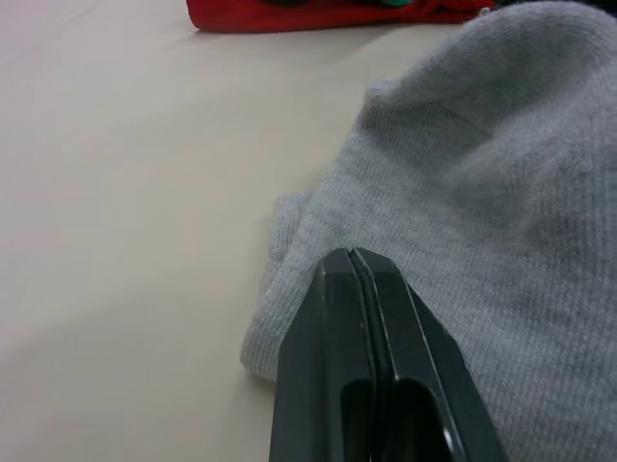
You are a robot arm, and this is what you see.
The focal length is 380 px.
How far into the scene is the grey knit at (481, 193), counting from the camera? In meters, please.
0.103
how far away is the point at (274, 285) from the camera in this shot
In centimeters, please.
9.6
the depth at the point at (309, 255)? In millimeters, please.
99
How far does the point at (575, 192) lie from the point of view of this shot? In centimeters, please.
7.9
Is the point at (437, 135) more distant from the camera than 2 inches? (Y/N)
Y.
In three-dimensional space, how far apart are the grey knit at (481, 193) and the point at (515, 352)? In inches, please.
1.7
